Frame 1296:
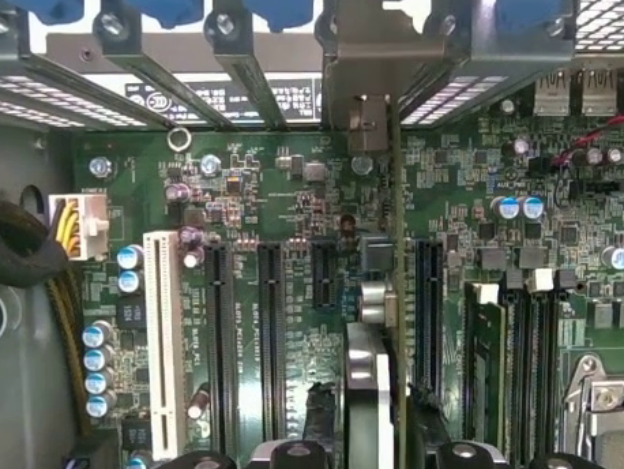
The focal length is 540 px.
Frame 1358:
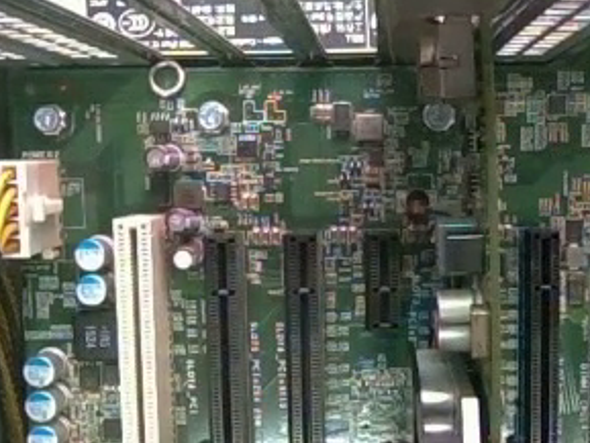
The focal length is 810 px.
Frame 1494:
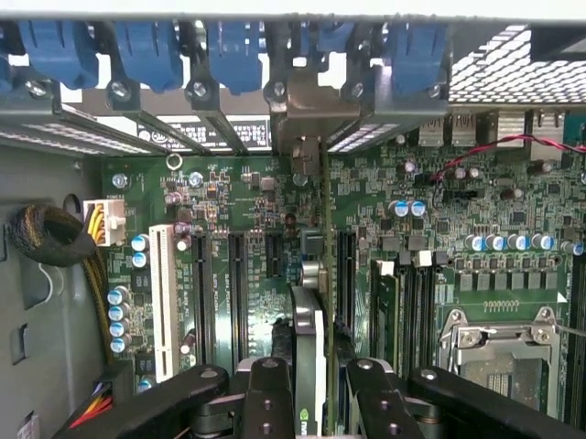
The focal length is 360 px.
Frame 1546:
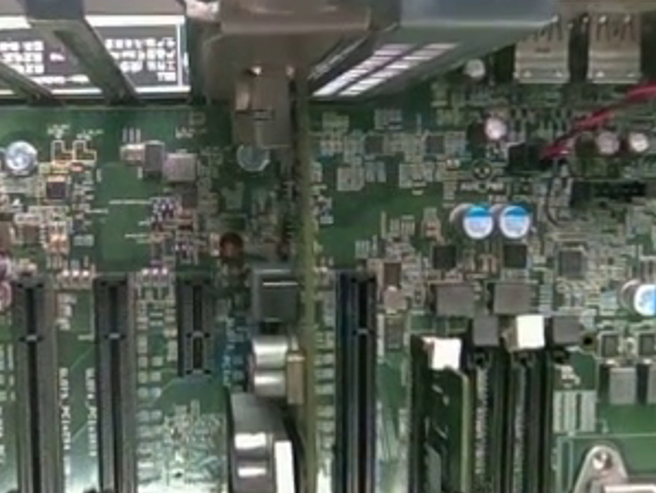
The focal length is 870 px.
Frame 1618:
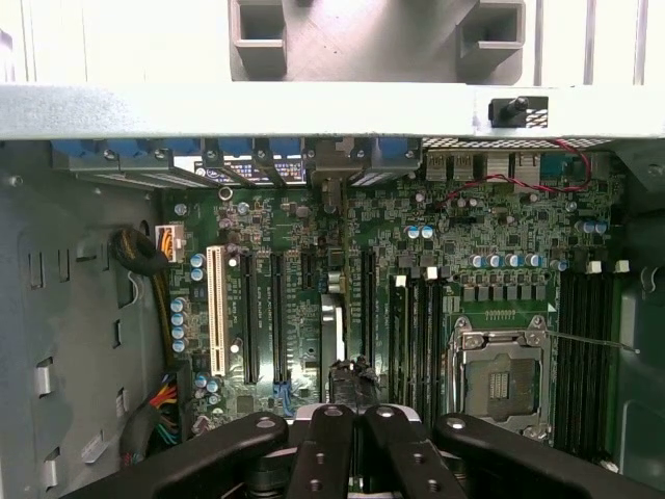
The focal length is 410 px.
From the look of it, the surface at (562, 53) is 12 inches from the camera.
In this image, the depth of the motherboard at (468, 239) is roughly 11 inches.
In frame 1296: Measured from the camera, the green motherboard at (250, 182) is 8 inches away.
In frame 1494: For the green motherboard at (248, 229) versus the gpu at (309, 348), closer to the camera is the gpu.
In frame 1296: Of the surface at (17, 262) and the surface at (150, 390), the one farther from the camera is the surface at (150, 390).
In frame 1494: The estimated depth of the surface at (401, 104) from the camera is 4 inches.
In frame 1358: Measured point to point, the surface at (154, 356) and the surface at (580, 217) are 5 inches apart.
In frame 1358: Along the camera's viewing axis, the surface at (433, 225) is 8 inches out.
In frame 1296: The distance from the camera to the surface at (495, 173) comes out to 8 inches.
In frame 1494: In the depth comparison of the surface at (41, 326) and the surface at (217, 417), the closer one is the surface at (217, 417).
